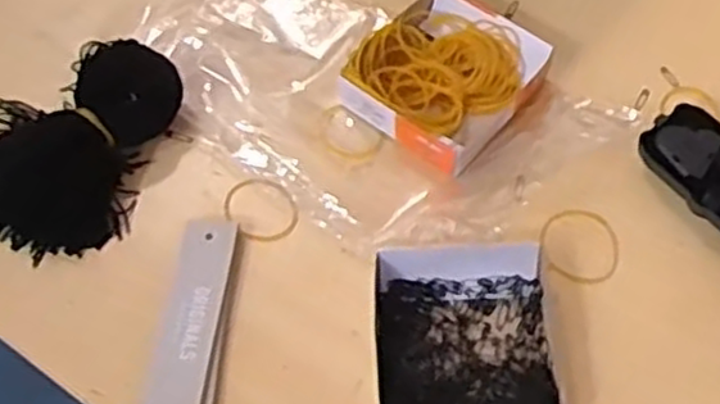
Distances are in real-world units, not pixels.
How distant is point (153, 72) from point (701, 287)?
0.365 m

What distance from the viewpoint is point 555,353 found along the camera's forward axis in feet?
1.521

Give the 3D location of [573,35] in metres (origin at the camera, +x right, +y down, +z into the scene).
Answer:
(0.155, -0.121, 0.587)

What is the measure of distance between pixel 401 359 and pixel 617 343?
0.410 ft

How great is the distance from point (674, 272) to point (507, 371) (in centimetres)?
12.2

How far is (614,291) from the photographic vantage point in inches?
19.07

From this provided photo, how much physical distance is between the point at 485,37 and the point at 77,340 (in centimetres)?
32.0

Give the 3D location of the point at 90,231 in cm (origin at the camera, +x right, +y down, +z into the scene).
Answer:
(-16.4, 1.8, 52.3)

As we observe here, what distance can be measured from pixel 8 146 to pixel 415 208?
26.3 cm

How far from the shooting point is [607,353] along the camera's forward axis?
1.525 feet

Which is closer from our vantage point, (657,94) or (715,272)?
(715,272)

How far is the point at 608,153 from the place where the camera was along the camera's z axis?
51.9cm

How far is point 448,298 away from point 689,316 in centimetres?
14.2

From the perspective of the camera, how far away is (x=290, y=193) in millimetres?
531

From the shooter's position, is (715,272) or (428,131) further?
(428,131)

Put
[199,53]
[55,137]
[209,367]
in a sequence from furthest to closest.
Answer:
1. [199,53]
2. [55,137]
3. [209,367]

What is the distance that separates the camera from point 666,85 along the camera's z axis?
0.552 metres

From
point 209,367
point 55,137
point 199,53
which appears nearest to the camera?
point 209,367

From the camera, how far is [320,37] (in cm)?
58.9

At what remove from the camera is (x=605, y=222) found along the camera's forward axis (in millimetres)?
504

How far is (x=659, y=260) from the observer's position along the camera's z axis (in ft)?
1.611

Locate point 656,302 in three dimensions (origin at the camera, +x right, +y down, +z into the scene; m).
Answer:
(0.176, 0.059, 0.480)

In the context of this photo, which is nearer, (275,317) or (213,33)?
(275,317)
